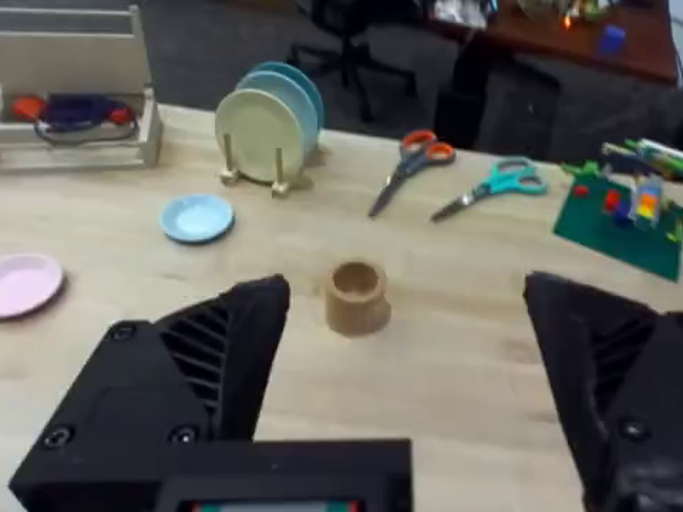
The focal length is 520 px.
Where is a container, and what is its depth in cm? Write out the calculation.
Pixel: (356, 297)
Edge pixels: (355, 260), (359, 334)
Span in pixels = √((359 − 355)² + (334 − 260)²) = 74 px
Actual span ≈ 7.3 cm
Depth = focal length × actual span / span in pixels = 520 × 7.3 / 74 = 51.3 cm
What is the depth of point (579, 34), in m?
1.384
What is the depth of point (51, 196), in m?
0.606
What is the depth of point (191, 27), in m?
2.639
